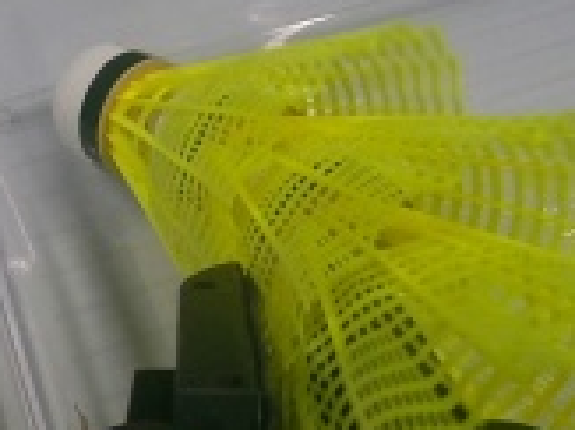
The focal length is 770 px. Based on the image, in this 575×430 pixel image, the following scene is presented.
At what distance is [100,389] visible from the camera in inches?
5.93

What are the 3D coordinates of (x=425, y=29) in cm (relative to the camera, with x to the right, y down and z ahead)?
(3.5, -4.7, 20.5)

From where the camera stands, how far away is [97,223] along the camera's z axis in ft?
0.562

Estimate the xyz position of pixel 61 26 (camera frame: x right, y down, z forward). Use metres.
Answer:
(-0.060, -0.050, 0.202)

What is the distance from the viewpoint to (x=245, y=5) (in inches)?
8.36

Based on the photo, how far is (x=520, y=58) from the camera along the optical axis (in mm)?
211

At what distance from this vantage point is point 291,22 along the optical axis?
0.210m

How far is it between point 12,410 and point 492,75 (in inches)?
5.65

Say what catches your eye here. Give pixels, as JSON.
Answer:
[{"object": "yellow shuttlecock", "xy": [453, 294]}]

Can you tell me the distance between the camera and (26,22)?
20.2 cm

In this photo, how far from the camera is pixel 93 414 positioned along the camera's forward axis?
14.8 cm

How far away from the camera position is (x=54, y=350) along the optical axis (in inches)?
6.06
